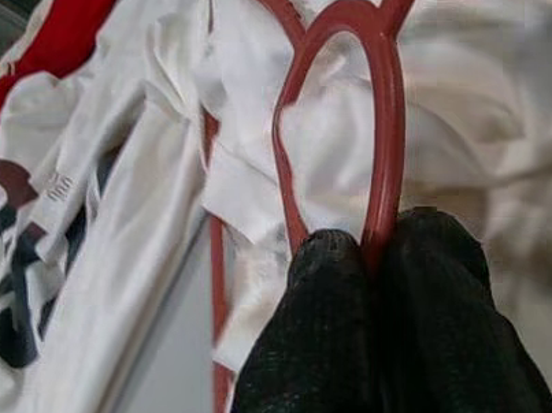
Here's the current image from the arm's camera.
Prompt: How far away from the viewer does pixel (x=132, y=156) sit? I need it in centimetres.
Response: approx. 28.8 centimetres

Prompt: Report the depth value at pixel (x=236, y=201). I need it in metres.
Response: approx. 0.201 metres

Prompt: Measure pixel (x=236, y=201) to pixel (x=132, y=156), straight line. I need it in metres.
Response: approx. 0.107 metres

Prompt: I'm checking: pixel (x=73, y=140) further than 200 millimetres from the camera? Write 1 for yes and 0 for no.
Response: 1

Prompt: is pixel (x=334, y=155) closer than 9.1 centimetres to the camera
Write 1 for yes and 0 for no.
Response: 0

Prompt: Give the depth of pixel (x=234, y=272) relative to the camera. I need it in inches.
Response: approx. 8.4 inches

